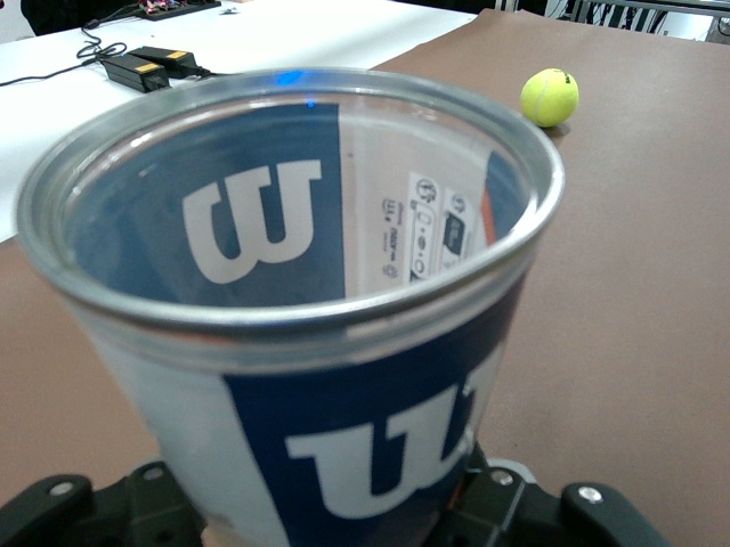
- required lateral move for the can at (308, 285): left
